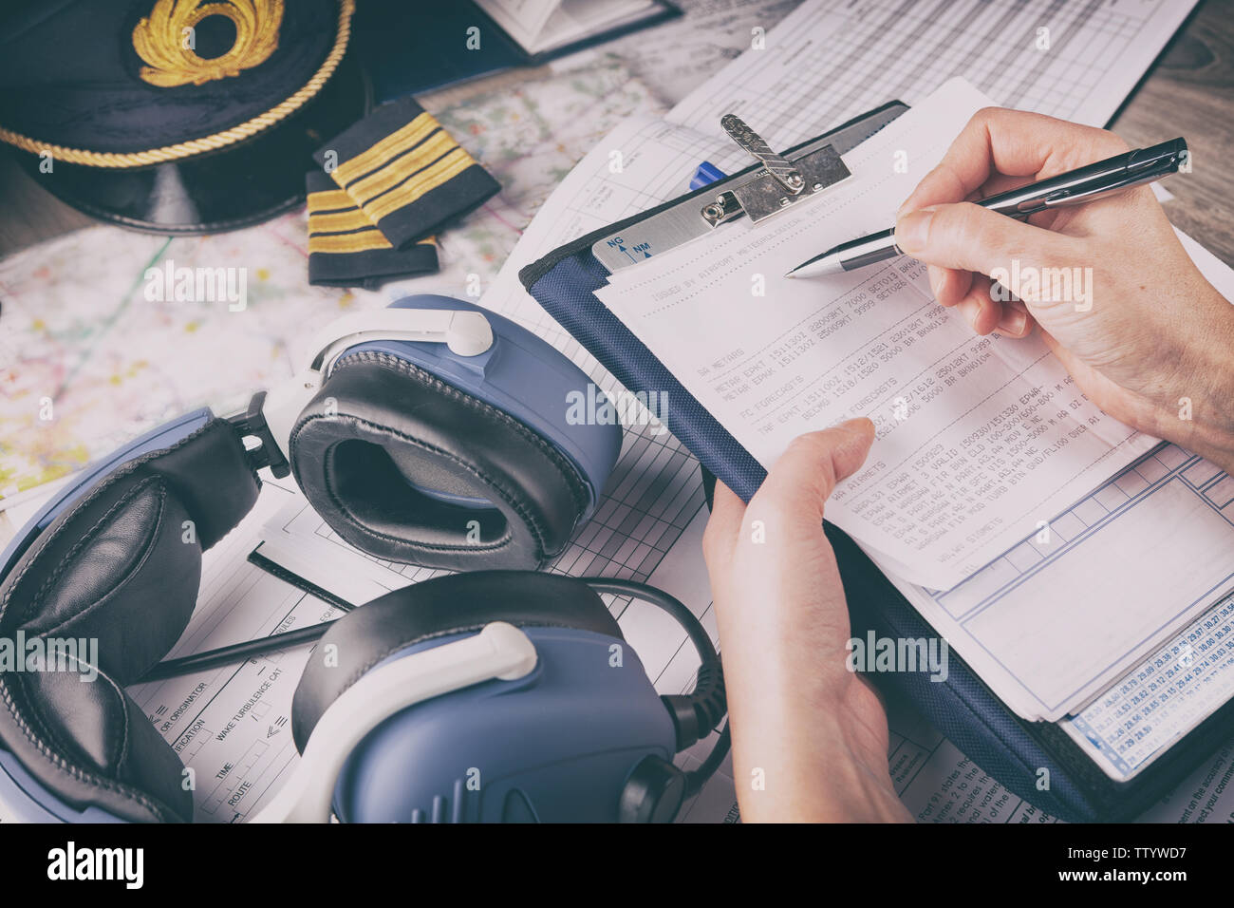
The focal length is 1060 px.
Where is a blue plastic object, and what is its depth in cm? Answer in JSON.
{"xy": [514, 742], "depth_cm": 28.5}
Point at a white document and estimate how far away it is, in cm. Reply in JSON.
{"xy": [879, 366], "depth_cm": 35.9}
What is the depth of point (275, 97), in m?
0.468
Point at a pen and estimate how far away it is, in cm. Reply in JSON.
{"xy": [1018, 201], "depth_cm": 35.2}
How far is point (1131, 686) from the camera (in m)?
0.318
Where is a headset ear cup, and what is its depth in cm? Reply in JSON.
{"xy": [435, 623], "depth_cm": 29.9}
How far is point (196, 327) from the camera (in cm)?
46.8
